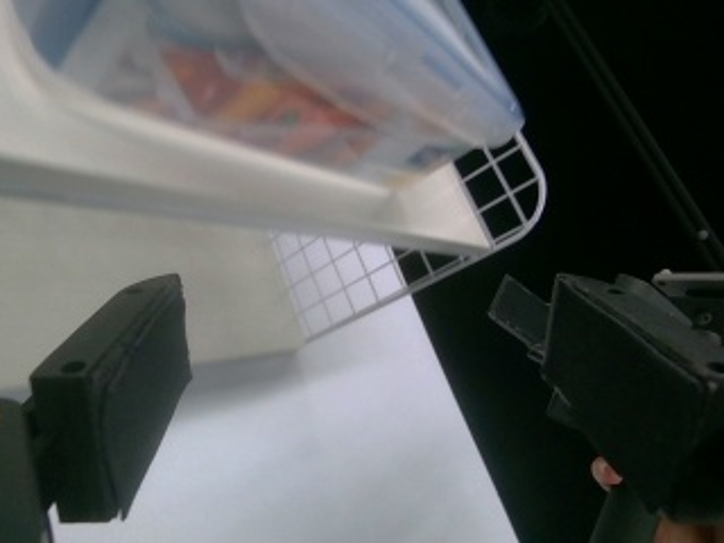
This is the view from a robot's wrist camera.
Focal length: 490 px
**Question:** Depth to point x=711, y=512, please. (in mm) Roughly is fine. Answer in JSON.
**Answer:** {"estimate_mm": 75}

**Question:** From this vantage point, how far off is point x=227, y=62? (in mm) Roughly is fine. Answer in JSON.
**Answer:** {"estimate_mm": 122}

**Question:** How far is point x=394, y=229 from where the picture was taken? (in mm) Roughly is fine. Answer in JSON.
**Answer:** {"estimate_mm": 238}

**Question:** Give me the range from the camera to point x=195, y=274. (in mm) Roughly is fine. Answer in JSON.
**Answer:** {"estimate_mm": 372}

